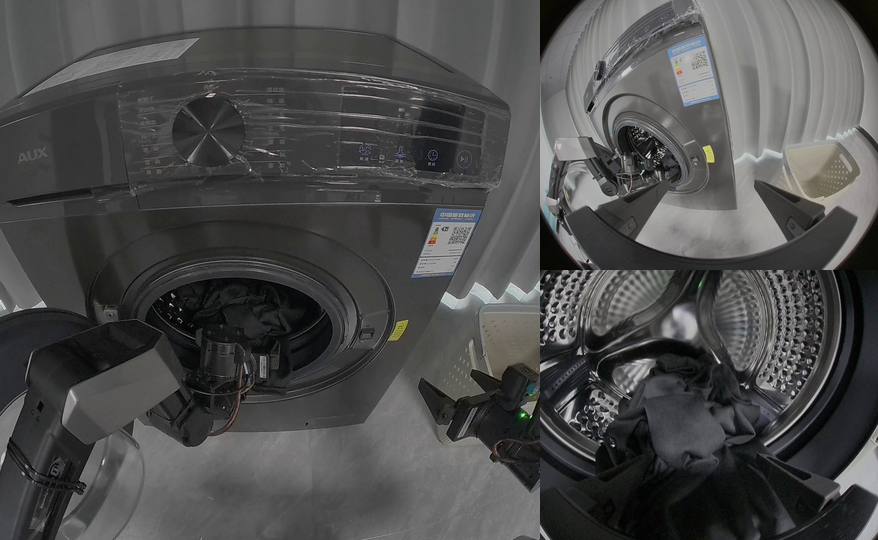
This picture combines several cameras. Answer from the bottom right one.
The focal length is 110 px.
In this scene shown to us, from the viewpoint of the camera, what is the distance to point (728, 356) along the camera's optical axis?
261 millimetres

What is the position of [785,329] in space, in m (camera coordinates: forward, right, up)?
(0.195, 0.185, 0.175)

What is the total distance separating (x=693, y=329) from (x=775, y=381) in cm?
22.4

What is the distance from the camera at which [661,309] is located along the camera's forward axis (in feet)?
0.494

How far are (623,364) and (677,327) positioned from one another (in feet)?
0.493

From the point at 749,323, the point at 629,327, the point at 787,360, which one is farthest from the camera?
the point at 749,323

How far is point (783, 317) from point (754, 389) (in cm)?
20.6

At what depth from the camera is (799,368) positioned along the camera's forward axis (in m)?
0.188

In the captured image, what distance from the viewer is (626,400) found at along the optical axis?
245 mm

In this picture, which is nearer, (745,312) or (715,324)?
(715,324)

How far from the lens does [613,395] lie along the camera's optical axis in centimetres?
22.6

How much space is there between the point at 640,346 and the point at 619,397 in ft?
0.516

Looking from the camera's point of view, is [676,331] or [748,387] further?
[748,387]

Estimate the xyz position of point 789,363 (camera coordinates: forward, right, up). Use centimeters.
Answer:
(21.0, 18.6, 9.4)

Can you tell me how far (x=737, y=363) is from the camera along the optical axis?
0.307 meters

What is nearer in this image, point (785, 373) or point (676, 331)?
point (676, 331)

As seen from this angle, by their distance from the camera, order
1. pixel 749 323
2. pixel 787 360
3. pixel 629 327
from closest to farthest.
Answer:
pixel 629 327
pixel 787 360
pixel 749 323

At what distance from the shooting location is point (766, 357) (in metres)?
0.274

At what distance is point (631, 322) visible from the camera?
0.151 meters

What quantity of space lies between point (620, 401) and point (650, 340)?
177 millimetres

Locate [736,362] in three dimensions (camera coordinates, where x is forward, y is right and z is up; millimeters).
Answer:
(303, 81, 124)

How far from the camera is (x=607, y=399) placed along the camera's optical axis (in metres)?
0.200

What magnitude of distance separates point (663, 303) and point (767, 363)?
0.288m
